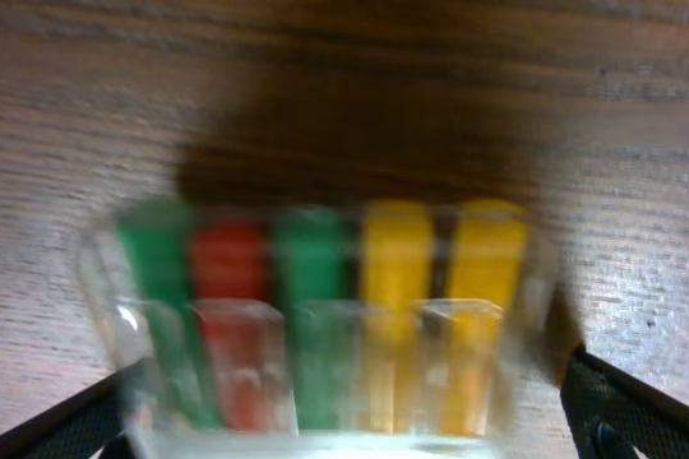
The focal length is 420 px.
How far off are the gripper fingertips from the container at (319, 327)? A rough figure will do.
~4 cm
